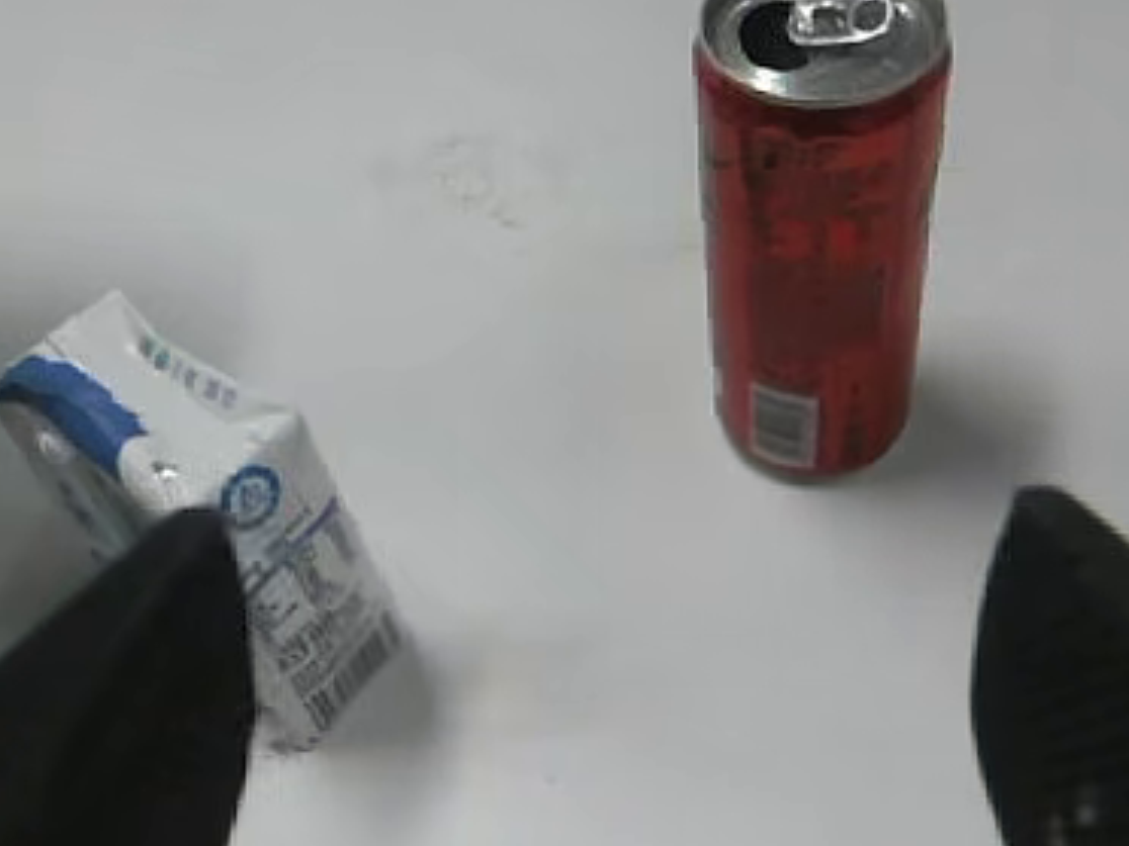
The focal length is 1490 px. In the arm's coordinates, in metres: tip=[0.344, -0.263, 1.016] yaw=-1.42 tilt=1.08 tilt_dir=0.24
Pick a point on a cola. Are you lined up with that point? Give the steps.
Cola: pixel (823, 213)
Where the gripper would land if lowered vertically: below the picture
Offset right in the picture ≈ 0.025 m
Offset up in the picture ≈ 0.160 m
Picture right, in the arm's axes = (cos(yaw), sin(yaw)) = (cos(-1.42), sin(-1.42)) = (0.150, -0.989)
Picture up, in the arm's axes = (-sin(yaw), cos(yaw)) = (0.989, 0.150)
Move = offset right * picture right + offset up * picture up = 0.025 * (0.150, -0.989) + 0.160 * (0.989, 0.150) = (0.162, -0.001) m
Goal = tip + move = (0.344, -0.263) + (0.162, -0.001) = (0.506, -0.264) m
Length of the move = sqrt(0.162^2 + (-0.001)^2) = 0.162 m
Lined up (within 0.02 m)? 0.162 >= 0.02, so no
